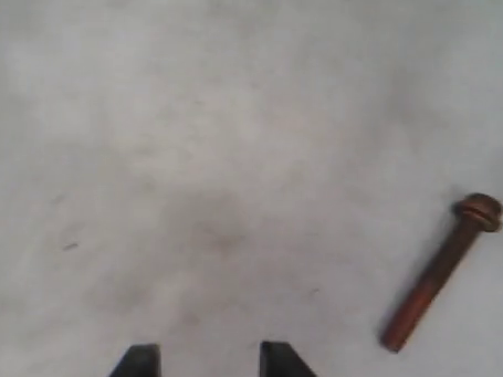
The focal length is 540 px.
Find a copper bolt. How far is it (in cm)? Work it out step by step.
Position in the image: (441, 273)
Edge pixels: (380, 333), (491, 198)
Size in the image = √((491 − 380)² + (333 − 198)²) = 175 px
Actual size ≈ 7.9 cm
Distance = focal length × actual size ÷ size in the image = 540 × 7.9 ÷ 175 = 24.4 cm
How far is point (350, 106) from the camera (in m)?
0.24
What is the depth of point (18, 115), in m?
0.21
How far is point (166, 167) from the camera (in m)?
0.22
